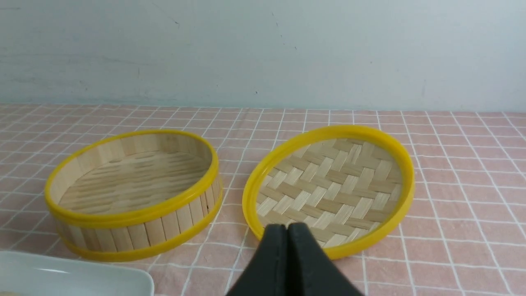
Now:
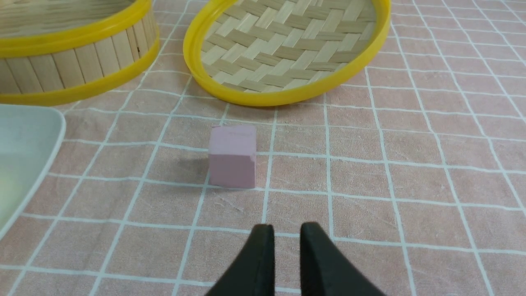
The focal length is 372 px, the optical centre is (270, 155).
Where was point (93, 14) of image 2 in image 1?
[171, 172]
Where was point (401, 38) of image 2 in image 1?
[429, 183]
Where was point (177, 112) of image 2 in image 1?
[238, 266]
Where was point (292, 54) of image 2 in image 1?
[332, 207]
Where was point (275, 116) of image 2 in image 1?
hidden
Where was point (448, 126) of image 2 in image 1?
[475, 281]
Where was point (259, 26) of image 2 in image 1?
[303, 179]
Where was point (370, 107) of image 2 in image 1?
[403, 259]
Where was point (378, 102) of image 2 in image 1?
[410, 254]
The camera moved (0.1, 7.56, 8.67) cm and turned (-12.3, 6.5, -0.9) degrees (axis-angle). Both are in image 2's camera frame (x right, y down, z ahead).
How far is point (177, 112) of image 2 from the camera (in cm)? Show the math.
Same point in image 1: (238, 266)
Lens distortion: small
Without the rotation = (238, 266) rotated by (12.3, -6.5, 0.9) degrees = (196, 183)
Parallax in y = 183 - 112 = 71 px
Pixels from centre = 183 - 155 = 28 px
Depth = (focal length * move down - pixels from centre * move ahead) / parallax = (372 * 7.56 - 28 * 8.67) / 71 = (2812.32 - 242.76) / 71 = 2569.56 / 71 = 36.2 cm
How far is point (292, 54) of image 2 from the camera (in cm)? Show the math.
Same point in image 1: (332, 207)
Lens distortion: small
Without the rotation = (332, 207) rotated by (12.3, -6.5, 0.9) degrees = (289, 127)
Parallax in y = 127 - 54 = 73 px
Pixels from centre = 127 - 155 = -28 px
Depth = (focal length * move down - pixels from centre * move ahead) / parallax = (372 * 7.56 - (-28) * 8.67) / 73 = (2812.32 - (-242.76)) / 73 = 3055.08 / 73 = 41.9 cm
